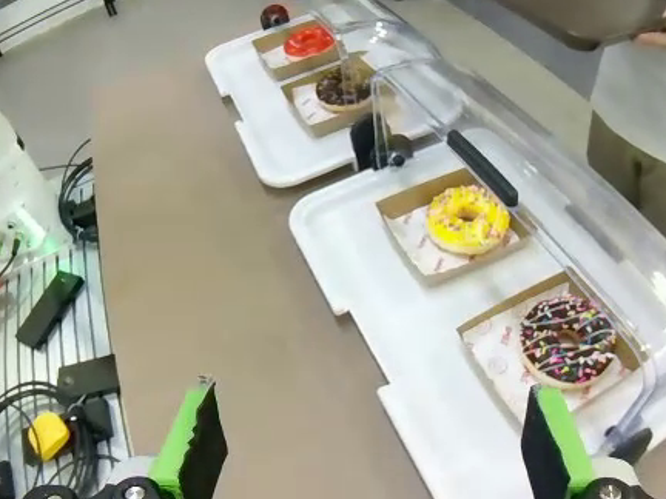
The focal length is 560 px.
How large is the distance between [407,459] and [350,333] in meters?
0.15

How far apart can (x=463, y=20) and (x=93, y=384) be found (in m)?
2.55

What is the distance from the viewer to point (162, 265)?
69.7 centimetres

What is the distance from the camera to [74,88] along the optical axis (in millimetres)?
2972

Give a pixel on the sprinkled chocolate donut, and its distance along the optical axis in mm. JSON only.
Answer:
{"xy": [569, 341], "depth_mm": 486}

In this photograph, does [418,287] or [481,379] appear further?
[418,287]

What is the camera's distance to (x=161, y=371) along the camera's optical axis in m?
0.59

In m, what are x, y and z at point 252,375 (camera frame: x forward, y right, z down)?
(0.571, -0.085, 0.131)

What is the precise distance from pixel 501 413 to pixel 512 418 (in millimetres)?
11

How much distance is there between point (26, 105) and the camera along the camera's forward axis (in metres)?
2.99

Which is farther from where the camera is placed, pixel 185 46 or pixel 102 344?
pixel 185 46

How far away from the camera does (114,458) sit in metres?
0.68

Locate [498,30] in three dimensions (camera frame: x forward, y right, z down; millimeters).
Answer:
(2545, 818, -1090)

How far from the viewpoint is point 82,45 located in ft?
11.17

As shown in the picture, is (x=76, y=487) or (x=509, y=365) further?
(x=76, y=487)

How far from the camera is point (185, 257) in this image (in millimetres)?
699

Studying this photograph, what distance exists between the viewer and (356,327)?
578 millimetres

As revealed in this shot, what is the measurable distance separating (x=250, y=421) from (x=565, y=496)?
477 mm
